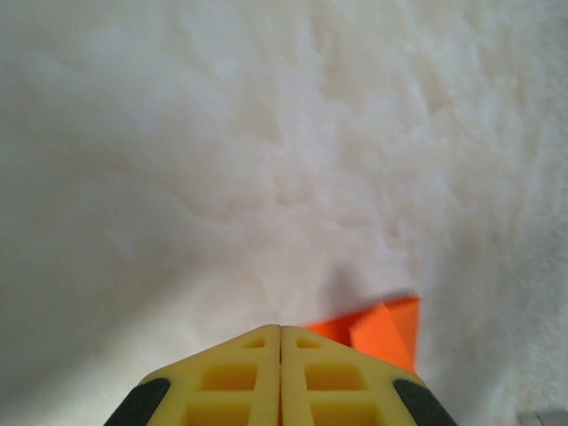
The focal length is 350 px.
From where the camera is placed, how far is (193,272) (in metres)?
0.110

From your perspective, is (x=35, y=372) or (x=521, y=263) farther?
(x=521, y=263)

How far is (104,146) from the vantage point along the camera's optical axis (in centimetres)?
9.1

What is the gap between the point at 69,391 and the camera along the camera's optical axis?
0.089m

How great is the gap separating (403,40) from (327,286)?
0.131 meters

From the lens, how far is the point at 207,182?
0.365 feet

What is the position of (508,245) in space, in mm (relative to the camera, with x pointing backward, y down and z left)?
(-301, 26, -201)

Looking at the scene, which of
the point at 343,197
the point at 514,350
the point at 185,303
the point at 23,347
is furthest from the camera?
the point at 514,350

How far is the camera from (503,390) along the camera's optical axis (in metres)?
0.313

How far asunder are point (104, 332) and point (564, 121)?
0.518 m

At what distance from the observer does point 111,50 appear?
0.091m

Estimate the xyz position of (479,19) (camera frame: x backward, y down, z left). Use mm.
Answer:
(-239, -136, -140)

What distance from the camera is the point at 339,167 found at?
15.2cm

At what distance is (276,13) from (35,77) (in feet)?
0.270

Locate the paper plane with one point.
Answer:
(382, 327)

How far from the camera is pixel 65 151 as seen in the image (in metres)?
0.086

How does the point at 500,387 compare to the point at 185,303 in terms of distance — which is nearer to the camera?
the point at 185,303

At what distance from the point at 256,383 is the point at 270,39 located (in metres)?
0.112
